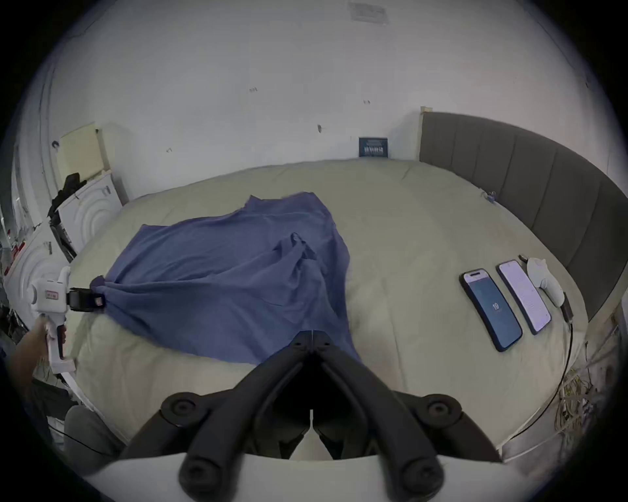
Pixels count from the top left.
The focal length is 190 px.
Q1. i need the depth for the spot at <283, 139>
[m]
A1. 0.910 m.

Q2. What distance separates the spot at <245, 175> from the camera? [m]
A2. 0.831 m.

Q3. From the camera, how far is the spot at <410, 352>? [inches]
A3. 7.2 in.

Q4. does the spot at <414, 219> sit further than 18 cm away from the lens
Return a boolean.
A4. True

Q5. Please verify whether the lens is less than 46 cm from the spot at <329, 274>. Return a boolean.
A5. True

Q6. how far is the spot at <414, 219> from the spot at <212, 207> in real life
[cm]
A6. 59.0 cm.

